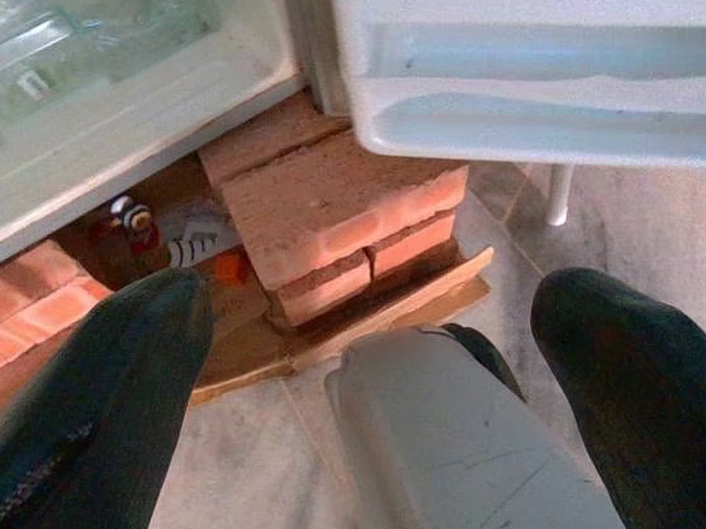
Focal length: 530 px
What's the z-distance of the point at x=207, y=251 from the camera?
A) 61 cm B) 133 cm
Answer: A) 61 cm
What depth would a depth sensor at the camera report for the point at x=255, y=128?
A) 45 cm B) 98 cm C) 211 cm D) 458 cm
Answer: A) 45 cm
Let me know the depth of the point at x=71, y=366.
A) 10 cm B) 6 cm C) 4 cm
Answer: B) 6 cm
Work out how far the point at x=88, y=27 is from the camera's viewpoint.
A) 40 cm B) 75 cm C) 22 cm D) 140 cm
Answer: A) 40 cm
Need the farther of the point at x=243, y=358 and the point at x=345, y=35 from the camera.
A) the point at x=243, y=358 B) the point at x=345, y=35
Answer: A) the point at x=243, y=358
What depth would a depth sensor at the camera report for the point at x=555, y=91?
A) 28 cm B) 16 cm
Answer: A) 28 cm
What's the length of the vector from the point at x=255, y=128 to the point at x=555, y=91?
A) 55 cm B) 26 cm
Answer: B) 26 cm
